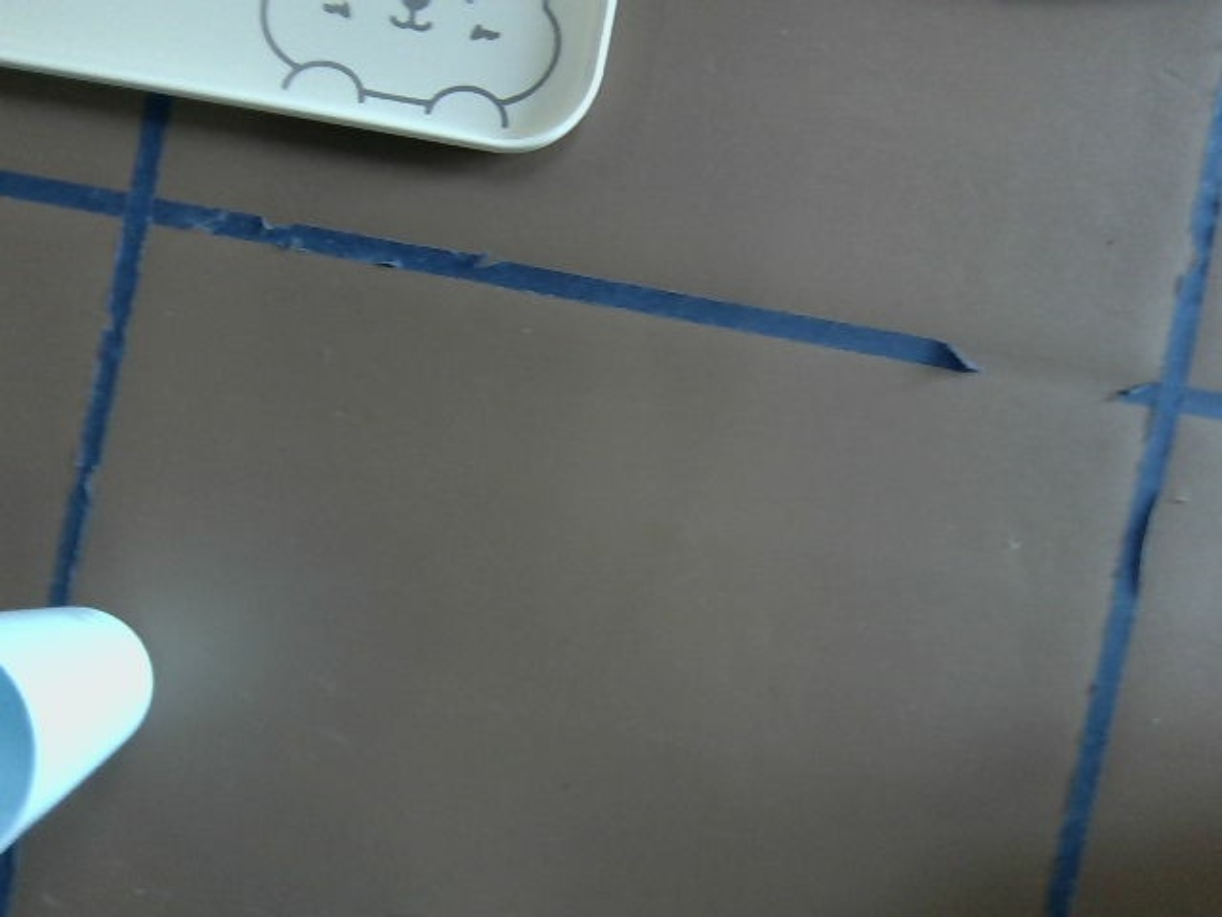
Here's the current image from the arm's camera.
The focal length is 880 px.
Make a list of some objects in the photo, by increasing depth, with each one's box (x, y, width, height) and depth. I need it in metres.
- white cup: [0, 608, 153, 244]; 0.280 m
- white tray: [0, 0, 615, 151]; 0.330 m
- blue tape: [1046, 86, 176, 831]; 0.330 m
- blue tape: [153, 201, 825, 172]; 0.332 m
- blue tape: [50, 96, 120, 510]; 0.332 m
- blue tape: [0, 170, 126, 46]; 0.332 m

